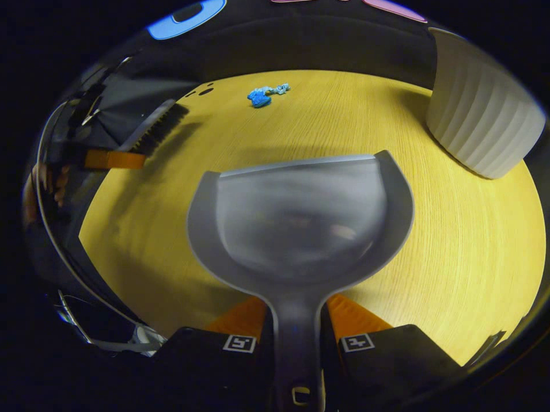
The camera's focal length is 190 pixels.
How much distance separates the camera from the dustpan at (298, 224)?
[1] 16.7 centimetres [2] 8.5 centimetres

1

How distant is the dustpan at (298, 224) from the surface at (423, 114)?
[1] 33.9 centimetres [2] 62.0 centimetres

1

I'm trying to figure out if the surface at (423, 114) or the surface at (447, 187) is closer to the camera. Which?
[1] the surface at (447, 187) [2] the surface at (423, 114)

1

